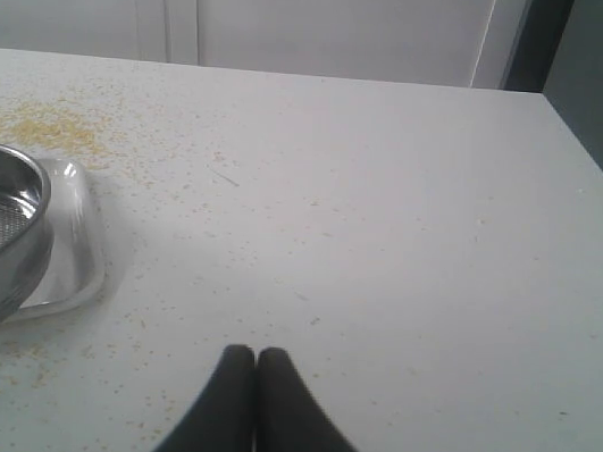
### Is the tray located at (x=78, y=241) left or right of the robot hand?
left

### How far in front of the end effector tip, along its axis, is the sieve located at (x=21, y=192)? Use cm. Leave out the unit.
29.3

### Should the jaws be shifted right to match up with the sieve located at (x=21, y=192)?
No

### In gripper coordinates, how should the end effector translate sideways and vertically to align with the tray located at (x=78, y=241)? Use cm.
left by 12.5, then down by 7.4

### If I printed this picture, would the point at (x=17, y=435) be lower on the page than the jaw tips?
Yes

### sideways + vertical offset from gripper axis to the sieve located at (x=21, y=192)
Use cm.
left by 16.6, then down by 4.1

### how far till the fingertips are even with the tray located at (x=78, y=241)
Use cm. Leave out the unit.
28.2

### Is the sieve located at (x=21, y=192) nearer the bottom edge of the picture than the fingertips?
No

